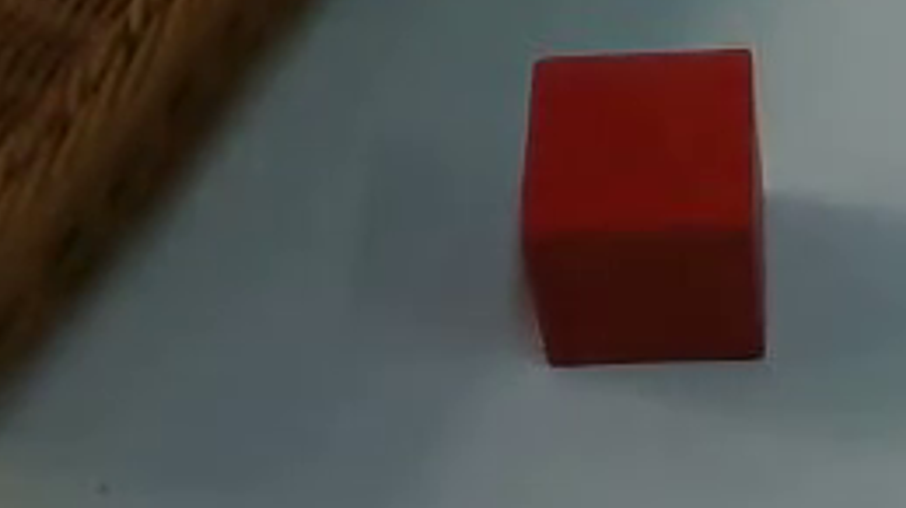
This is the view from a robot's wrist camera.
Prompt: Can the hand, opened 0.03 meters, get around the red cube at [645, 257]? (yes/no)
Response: no

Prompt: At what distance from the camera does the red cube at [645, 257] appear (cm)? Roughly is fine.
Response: approximately 44 centimeters

